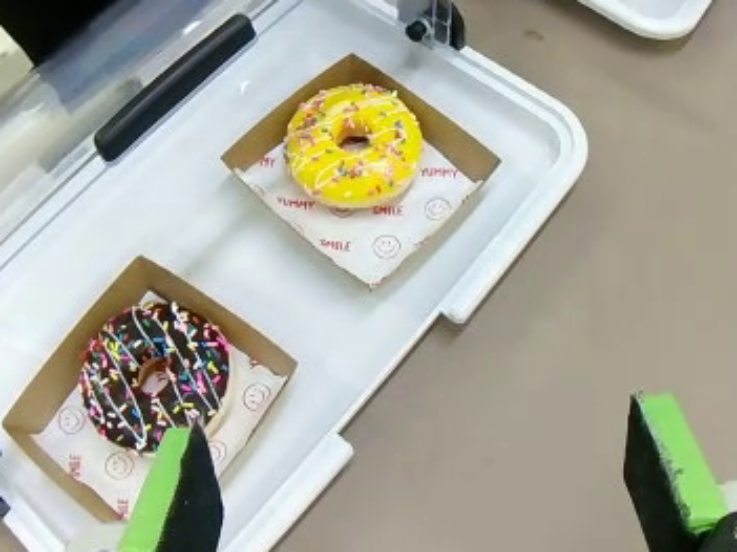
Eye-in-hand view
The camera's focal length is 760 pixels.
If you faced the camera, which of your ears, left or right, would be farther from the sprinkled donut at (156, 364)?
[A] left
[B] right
A
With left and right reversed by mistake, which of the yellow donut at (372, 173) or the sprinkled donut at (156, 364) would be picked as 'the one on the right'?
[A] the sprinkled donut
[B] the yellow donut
A
